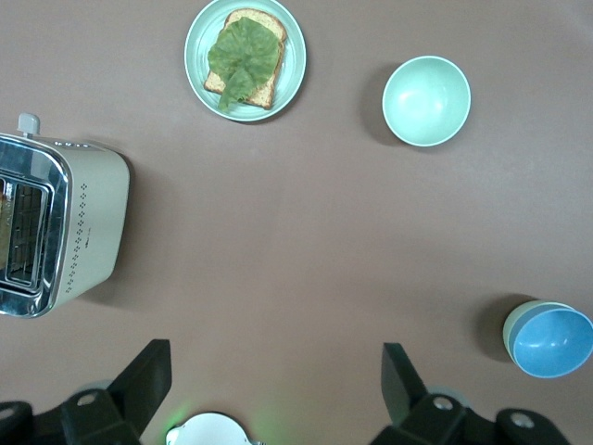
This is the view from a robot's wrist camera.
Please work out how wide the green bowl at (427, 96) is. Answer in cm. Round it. 14
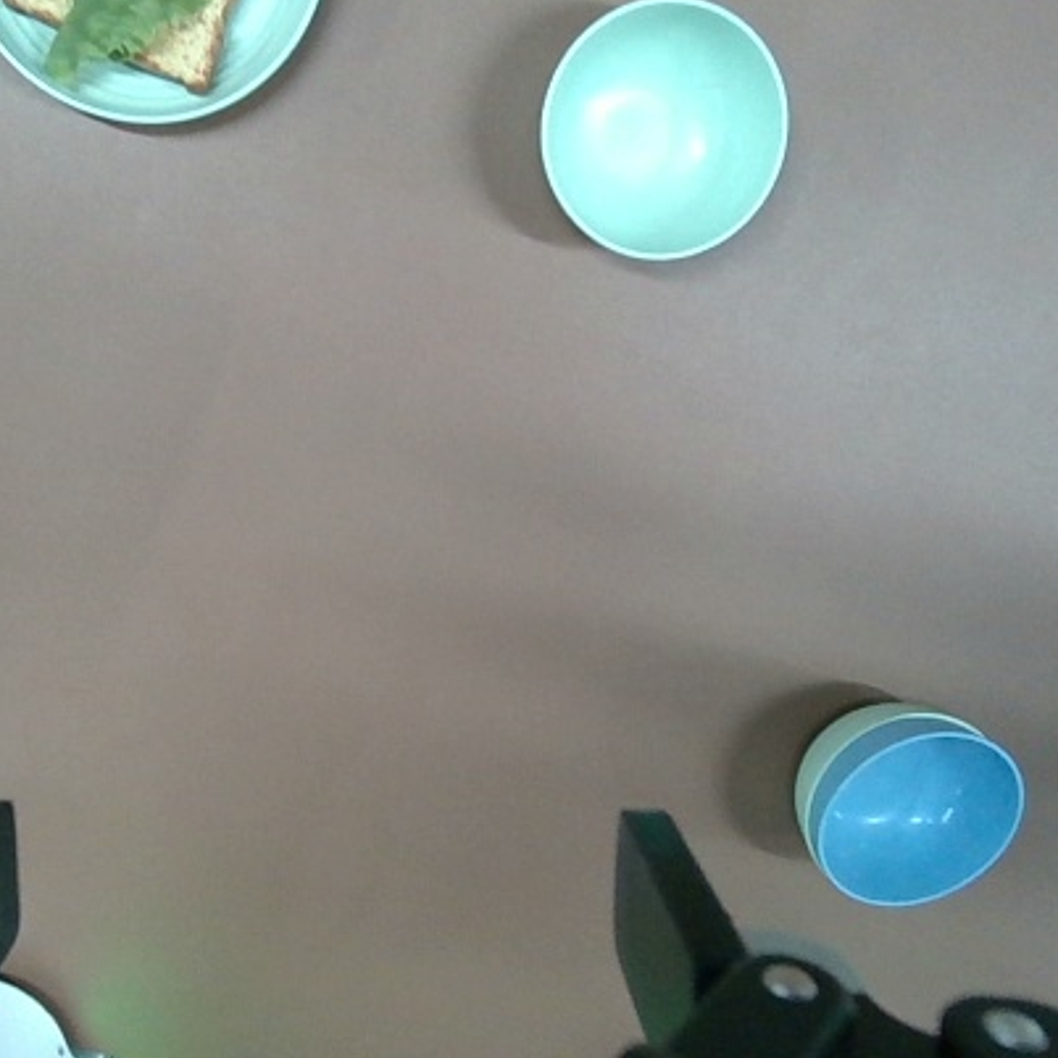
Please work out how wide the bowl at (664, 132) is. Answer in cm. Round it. 14
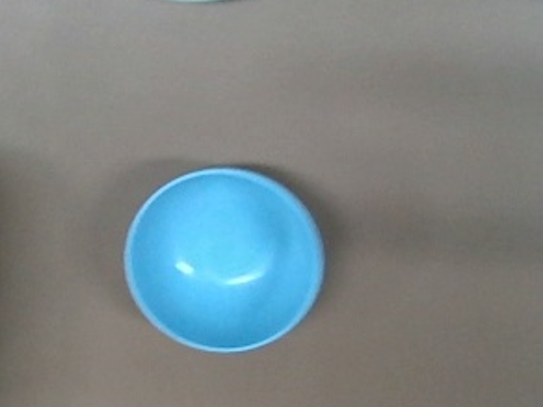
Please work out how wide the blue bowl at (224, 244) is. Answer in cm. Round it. 14
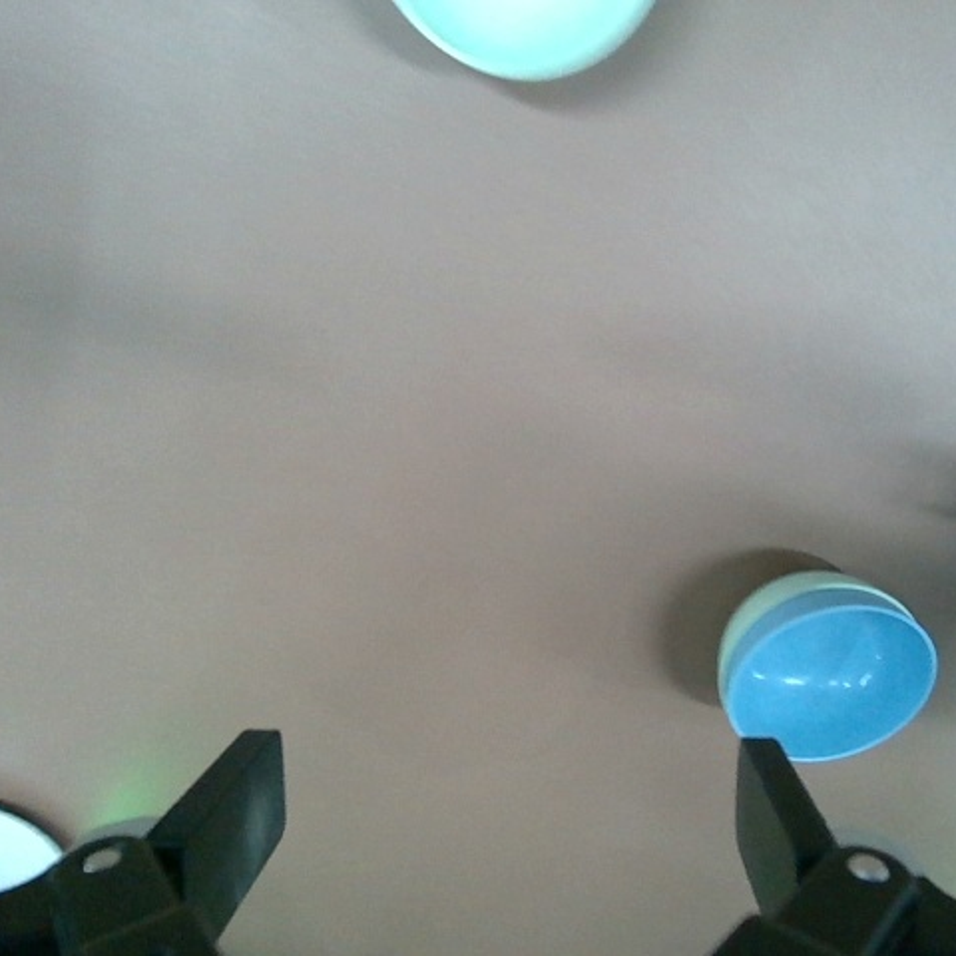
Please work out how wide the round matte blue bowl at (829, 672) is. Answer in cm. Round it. 13
